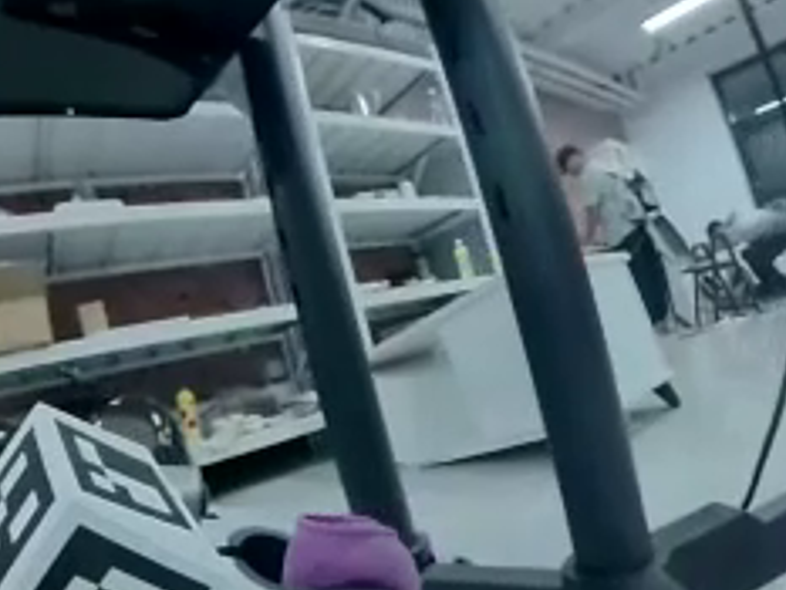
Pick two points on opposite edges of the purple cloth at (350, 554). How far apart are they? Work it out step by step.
Physical size ≈ 6.7 cm
Edges: (289, 549), (413, 561)
Apparent size = √((413 − 289)² + (561 − 549)²) = 125 px
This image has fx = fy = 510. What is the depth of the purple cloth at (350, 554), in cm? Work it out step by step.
Distance from the camera = focal length × physical size ÷ apparent size = 510 × 6.7 ÷ 125 = 27.3 cm
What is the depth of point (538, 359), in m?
0.298
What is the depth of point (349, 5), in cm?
290.6
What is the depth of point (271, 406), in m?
2.259
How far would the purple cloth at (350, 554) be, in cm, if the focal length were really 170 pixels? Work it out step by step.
Distance from the camera = focal length × physical size ÷ apparent size = 170 × 6.7 ÷ 125 = 9.1 cm
